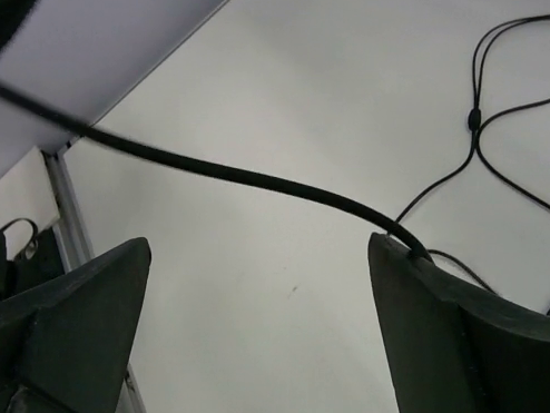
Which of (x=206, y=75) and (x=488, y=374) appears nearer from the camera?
(x=488, y=374)

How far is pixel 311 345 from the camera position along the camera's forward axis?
382 millimetres

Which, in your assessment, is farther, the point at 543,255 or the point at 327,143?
the point at 327,143

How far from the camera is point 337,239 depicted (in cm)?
41.0

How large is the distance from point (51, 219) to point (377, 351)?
48.1cm

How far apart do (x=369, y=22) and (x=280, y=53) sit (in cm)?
11.4

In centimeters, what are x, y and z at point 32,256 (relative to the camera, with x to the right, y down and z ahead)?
(-33.0, 6.8, 59.7)

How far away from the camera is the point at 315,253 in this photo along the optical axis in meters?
0.415

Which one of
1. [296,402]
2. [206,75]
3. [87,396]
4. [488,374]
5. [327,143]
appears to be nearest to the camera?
[488,374]

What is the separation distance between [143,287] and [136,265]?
1.1cm

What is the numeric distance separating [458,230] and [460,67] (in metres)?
0.168

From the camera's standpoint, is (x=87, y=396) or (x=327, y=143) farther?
(x=327, y=143)

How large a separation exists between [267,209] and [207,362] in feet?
0.523

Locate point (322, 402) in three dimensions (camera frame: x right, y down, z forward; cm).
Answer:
(3.8, 15.8, 36.0)

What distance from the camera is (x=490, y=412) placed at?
69 mm

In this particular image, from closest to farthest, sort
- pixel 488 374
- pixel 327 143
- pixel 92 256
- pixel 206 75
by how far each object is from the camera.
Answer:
1. pixel 488 374
2. pixel 327 143
3. pixel 92 256
4. pixel 206 75

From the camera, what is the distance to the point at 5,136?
68.2 cm

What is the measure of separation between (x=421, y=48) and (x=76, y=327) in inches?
17.65

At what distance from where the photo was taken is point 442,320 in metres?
0.088

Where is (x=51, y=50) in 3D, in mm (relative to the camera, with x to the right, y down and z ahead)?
(-328, -229, 631)

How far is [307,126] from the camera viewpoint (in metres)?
0.479

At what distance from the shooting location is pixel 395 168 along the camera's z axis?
41.1 centimetres

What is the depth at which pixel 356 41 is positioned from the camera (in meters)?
0.495
